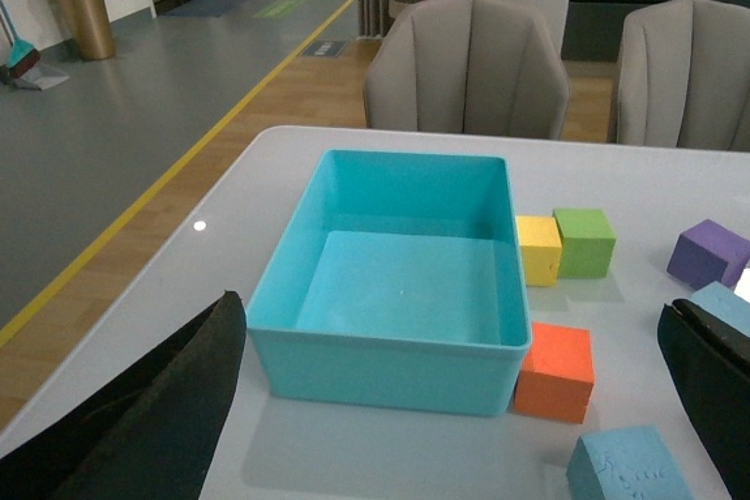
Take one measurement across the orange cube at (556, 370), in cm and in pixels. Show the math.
Actual span ≈ 8.1 cm
Edge pixels: (548, 418), (565, 327)
Span in the image = √((565 − 548)² + (418 − 327)²) = 93 px
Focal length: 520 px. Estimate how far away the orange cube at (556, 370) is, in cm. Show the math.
Distance from the camera = focal length × actual span / span in the image = 520 × 8.1 / 93 = 45.3 cm
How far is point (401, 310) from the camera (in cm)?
57.6
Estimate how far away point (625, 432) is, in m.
0.389
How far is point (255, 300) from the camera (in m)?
0.445
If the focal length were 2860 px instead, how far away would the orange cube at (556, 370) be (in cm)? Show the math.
Distance from the camera = focal length × actual span / span in the image = 2860 × 8.1 / 93 = 249.1 cm
